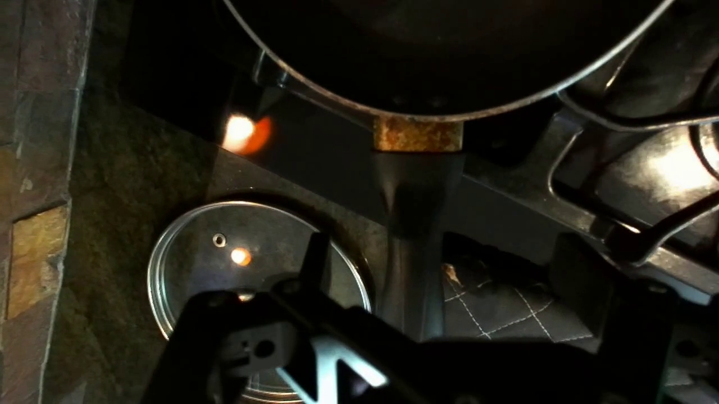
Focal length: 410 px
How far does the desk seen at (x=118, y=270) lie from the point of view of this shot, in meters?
0.370 meters

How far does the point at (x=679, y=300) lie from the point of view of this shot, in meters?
0.113 meters

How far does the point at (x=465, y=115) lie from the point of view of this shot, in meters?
0.172 meters

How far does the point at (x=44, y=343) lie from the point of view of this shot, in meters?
0.411 meters

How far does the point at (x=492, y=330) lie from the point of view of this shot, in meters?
0.277 meters

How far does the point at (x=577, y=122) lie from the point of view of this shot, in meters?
0.226 meters

